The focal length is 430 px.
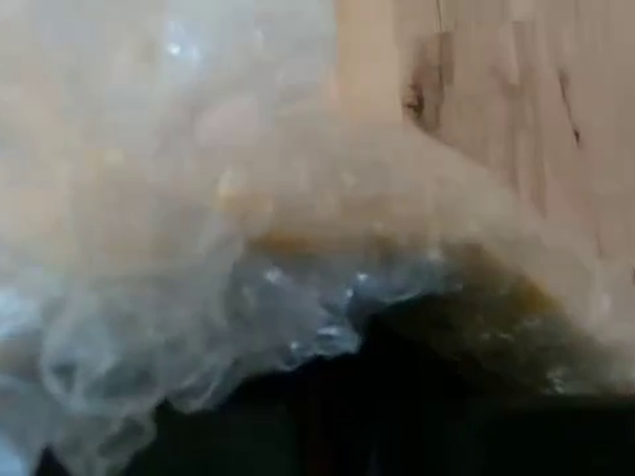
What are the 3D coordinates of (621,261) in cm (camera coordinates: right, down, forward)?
(9.8, 0.8, 14.9)

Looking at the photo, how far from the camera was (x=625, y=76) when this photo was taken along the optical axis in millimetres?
142

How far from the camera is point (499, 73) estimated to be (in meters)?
0.14

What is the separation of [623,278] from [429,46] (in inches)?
3.87

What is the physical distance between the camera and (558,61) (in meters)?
0.14

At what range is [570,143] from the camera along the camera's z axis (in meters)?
0.14

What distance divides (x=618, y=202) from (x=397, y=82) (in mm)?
81

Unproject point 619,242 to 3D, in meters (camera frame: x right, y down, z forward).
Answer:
(0.097, 0.002, 0.149)

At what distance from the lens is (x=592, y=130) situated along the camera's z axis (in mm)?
144

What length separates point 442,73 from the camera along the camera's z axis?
0.461 ft

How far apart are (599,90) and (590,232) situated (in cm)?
4.4

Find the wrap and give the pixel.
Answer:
(117, 198)

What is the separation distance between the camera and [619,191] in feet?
0.48

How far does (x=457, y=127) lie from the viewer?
142 mm
